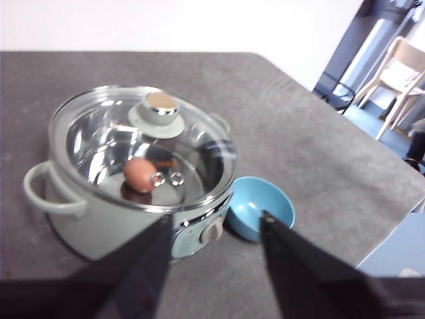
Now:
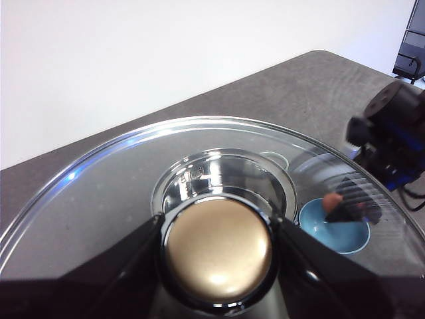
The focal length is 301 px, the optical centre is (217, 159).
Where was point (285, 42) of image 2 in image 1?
[230, 32]
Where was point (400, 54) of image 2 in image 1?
[316, 89]
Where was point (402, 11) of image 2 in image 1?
[328, 48]
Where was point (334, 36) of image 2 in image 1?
[272, 46]
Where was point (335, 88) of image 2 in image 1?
[268, 89]
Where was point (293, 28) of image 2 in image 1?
[240, 22]
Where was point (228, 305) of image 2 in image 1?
moved
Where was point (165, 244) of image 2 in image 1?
moved
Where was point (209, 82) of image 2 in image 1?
[145, 41]
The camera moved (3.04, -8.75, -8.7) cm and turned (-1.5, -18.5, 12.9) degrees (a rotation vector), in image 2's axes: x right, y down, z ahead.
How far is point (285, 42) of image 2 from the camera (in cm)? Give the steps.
In image 1: (230, 32)
Lens distortion: small
With the camera's turn undone = (230, 32) rotated by (1.5, 18.5, -12.9) degrees = (299, 5)
Shift in y = 5 - 42 = -37 px
Pixels from centre = 5 - 159 = -154 px
Depth = (focal length * move down - pixels from centre * move ahead) / shift = (301 * (-8.75) - (-154) * (-8.7)) / (-37) = (-2633.75 - 1339.8) / (-37) = -3973.55 / (-37) = 107.4 cm
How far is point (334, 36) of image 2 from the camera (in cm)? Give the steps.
In image 1: (272, 46)
Lens distortion: small
With the camera's turn undone = (272, 46) rotated by (1.5, 18.5, -12.9) degrees = (350, 2)
Shift in y = 2 - 36 = -34 px
Pixels from centre = 2 - 159 = -157 px
Depth = (focal length * move down - pixels from centre * move ahead) / shift = (301 * (-8.75) - (-157) * (-8.7)) / (-34) = (-2633.75 - 1365.9) / (-34) = -3999.65 / (-34) = 117.6 cm
